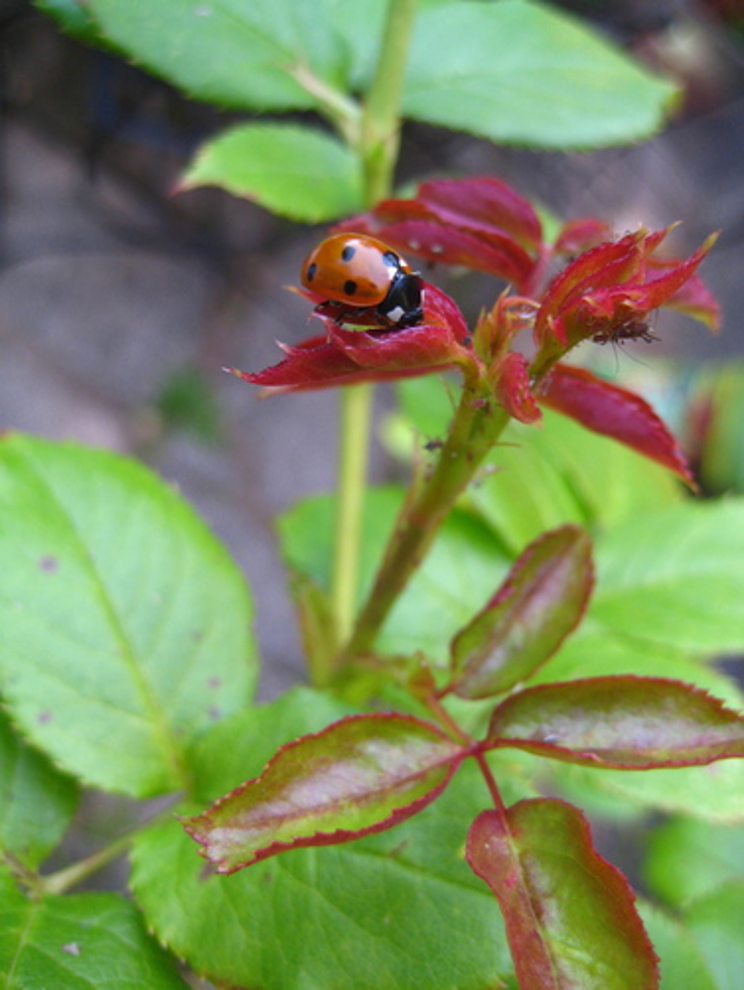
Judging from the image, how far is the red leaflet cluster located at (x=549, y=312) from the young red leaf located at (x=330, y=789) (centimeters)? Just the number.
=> 3.0
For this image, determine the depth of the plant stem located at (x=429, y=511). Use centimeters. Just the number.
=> 8.6
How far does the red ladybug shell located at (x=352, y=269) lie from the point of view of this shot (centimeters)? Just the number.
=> 8.3
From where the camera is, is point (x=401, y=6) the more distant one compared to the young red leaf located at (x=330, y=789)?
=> yes
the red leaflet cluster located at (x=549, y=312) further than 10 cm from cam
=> no
